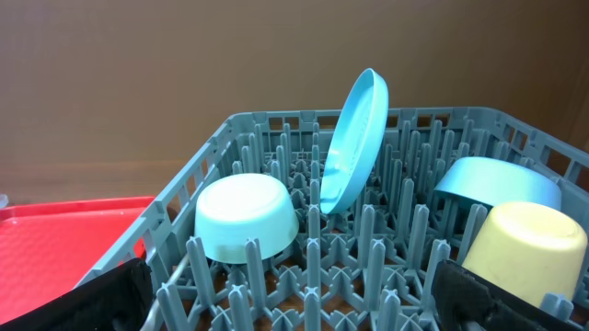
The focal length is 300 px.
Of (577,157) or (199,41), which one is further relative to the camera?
(199,41)

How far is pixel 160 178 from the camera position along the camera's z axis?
1.857 ft

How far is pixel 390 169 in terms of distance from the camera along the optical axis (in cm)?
46.0

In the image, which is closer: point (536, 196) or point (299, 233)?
point (536, 196)

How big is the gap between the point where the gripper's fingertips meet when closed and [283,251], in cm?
23.8

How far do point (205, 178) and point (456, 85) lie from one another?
0.50 m

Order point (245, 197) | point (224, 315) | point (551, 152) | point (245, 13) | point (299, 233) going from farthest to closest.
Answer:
1. point (245, 13)
2. point (551, 152)
3. point (299, 233)
4. point (245, 197)
5. point (224, 315)

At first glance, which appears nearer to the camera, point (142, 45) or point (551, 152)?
point (551, 152)

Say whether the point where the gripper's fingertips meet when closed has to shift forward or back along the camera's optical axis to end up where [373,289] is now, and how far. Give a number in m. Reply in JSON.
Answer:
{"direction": "forward", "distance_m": 0.164}

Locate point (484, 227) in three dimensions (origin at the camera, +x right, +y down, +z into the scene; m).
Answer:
(0.156, 0.051, 0.240)

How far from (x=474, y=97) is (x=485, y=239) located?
1.460 feet

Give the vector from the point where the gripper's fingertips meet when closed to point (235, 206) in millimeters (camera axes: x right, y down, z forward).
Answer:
(-56, 7, 204)

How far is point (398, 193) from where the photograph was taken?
0.41m

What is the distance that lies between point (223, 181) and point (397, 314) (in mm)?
228

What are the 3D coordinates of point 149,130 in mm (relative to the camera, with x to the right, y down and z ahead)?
(-296, -72, 619)

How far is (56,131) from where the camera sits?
24.67 inches

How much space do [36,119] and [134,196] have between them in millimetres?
320

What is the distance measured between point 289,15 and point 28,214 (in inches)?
21.19

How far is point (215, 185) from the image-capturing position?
0.34 meters

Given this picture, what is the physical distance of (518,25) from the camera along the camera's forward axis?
52.8 centimetres

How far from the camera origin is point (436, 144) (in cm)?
51.8

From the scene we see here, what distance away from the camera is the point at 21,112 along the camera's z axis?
2.005ft

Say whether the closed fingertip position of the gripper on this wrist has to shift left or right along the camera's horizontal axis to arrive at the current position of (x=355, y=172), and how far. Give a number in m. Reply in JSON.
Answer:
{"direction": "right", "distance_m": 0.062}

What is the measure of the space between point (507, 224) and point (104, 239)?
0.46 meters

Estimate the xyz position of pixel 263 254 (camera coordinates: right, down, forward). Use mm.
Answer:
(-27, 87, 289)

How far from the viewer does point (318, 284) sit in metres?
0.26

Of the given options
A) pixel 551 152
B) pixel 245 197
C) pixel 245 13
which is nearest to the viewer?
pixel 245 197
